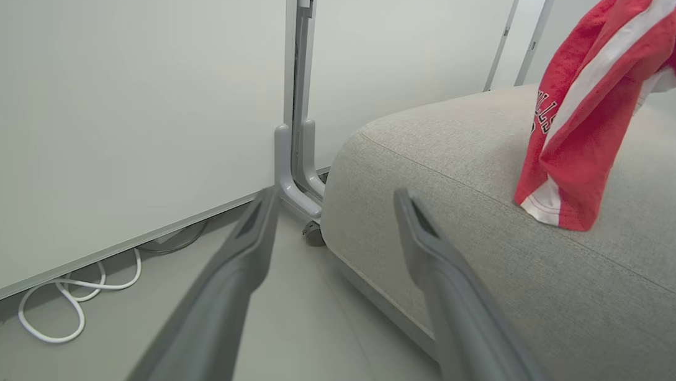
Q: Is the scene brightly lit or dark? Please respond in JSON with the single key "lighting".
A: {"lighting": "bright"}
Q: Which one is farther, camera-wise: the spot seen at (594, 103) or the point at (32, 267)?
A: the point at (32, 267)
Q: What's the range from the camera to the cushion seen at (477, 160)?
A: 37.2 cm
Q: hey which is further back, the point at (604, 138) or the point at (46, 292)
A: the point at (46, 292)
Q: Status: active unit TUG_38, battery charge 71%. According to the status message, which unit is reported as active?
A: Unit TUG_38
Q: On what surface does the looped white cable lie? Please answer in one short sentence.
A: The cable lies on a smooth grey floor.
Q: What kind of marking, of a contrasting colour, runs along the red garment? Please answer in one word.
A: Stripe
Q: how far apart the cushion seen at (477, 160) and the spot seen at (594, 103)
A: 14.0 cm
